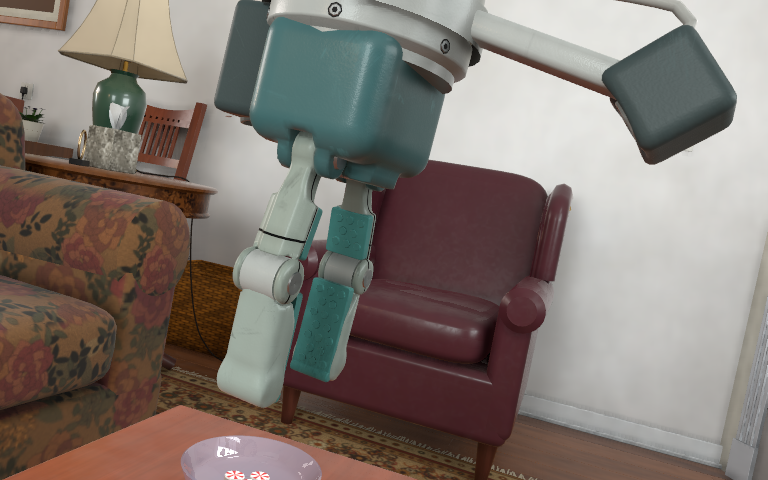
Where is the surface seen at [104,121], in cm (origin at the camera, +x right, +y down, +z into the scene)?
(-92.8, -39.3, 209.0)

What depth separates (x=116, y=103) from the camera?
208.1 centimetres

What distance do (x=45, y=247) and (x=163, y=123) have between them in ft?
5.870

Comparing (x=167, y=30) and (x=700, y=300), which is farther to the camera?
(x=700, y=300)

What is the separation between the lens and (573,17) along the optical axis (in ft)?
8.216

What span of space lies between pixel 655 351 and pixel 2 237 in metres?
2.191

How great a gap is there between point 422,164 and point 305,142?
0.155ft

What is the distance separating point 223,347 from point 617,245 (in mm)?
1616

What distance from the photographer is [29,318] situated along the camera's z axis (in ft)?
3.524

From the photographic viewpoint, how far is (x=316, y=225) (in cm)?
18.1

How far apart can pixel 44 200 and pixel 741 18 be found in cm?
239.1

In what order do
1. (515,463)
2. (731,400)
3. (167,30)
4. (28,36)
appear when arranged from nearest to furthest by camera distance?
(515,463)
(167,30)
(731,400)
(28,36)

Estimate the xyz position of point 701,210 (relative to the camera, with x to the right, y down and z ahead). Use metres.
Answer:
(1.196, -0.111, 2.372)

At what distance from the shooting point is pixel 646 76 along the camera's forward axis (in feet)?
0.500

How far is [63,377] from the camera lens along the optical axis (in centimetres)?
113.1

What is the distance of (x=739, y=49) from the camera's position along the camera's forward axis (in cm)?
233.4

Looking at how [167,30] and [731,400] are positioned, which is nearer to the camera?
[167,30]

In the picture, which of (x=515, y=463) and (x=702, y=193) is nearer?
(x=515, y=463)

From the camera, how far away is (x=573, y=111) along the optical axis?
8.218 ft

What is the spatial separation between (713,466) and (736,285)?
67.8 centimetres

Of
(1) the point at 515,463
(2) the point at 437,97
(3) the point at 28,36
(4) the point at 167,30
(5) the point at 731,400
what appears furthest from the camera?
(3) the point at 28,36

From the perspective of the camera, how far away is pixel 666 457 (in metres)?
2.357

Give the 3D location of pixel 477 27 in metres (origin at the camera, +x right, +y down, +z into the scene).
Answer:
(0.026, -0.060, 0.177)
